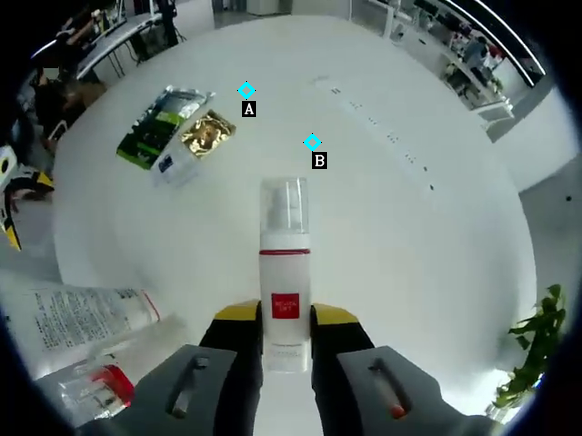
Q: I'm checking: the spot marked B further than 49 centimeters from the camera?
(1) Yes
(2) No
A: (2)
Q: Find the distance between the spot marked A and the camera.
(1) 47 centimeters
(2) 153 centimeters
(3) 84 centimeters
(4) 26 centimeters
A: (4)
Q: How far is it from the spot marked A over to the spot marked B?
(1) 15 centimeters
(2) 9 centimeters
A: (1)
